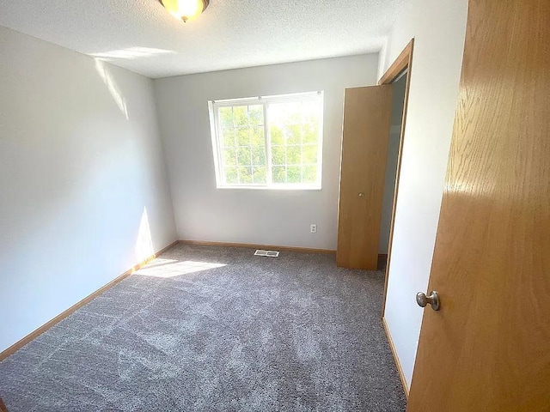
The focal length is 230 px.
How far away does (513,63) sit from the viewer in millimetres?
459

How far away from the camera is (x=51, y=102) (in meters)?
1.85

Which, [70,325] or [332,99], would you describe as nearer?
[70,325]

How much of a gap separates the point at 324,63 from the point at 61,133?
101 inches

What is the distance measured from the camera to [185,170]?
3121 millimetres

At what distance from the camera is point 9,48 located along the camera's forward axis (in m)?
1.57

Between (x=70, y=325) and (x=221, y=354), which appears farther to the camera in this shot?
(x=70, y=325)

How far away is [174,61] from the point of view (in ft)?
7.56

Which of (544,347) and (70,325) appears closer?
(544,347)

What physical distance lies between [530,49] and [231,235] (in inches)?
123

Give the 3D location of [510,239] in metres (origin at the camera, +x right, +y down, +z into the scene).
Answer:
(0.49, 0.07, 0.46)

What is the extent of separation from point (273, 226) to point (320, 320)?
1.44m

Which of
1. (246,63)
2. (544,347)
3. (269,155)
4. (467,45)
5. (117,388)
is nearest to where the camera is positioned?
(544,347)

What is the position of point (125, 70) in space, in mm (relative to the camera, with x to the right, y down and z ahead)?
(-1653, -1501, 2496)

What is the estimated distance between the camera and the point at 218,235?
3287 millimetres

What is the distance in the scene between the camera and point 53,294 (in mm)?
1913

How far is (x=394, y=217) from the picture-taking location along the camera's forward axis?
63.9 inches

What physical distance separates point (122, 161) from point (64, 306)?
149cm

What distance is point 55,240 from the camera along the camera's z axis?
75.0 inches

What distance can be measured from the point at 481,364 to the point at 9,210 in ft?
8.70

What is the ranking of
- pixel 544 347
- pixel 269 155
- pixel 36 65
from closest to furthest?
pixel 544 347, pixel 36 65, pixel 269 155

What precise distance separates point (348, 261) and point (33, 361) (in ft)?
9.07

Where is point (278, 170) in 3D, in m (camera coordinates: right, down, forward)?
(0.05, -0.47, 2.94)
